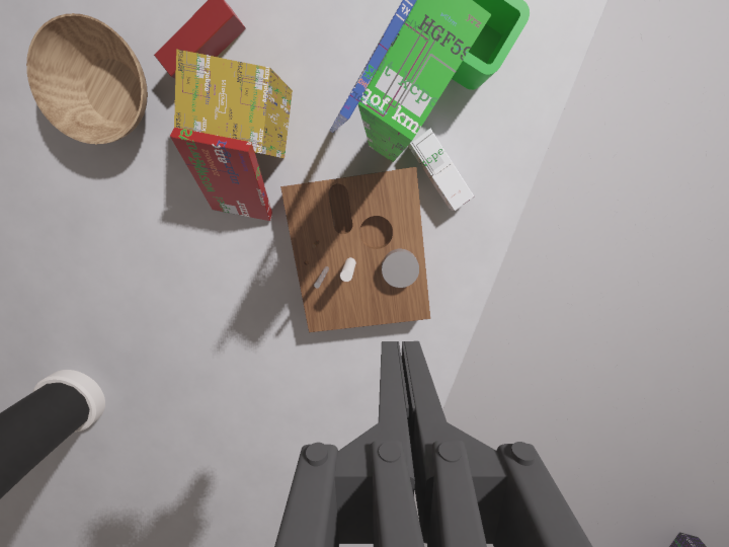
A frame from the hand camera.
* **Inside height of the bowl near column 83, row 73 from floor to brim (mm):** 39 mm
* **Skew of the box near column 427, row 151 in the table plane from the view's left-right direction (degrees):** 54 degrees
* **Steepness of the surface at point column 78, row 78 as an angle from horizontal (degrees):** 45 degrees
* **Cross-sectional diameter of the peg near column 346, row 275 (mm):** 12 mm
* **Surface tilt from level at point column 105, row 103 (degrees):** 0 degrees
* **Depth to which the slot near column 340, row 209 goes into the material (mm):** 14 mm
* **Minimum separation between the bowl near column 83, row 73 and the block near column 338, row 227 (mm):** 157 mm
